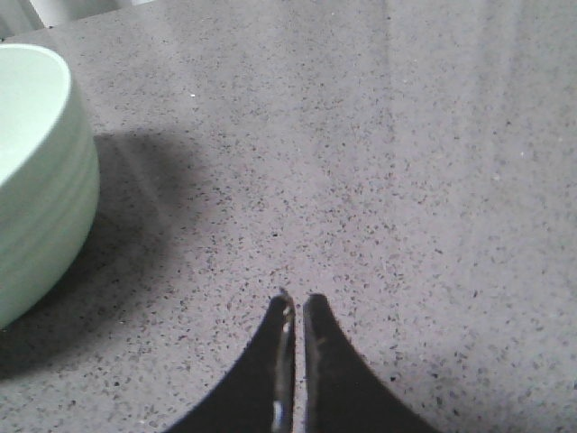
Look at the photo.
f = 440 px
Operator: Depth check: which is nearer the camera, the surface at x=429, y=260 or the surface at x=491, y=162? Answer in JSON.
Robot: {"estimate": "surface at x=429, y=260"}
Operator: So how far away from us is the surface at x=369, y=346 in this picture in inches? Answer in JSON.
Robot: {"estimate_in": 7.9}
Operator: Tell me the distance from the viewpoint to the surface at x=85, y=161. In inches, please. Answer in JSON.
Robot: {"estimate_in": 8.6}
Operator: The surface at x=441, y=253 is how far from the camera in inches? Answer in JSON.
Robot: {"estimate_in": 8.9}
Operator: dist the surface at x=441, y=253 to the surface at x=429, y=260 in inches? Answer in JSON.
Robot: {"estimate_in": 0.3}
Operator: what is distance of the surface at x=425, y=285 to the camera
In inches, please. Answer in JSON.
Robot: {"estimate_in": 8.5}
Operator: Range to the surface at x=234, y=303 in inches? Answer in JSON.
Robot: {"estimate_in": 9.0}
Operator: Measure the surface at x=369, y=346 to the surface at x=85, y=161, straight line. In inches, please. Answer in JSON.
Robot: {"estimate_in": 6.4}
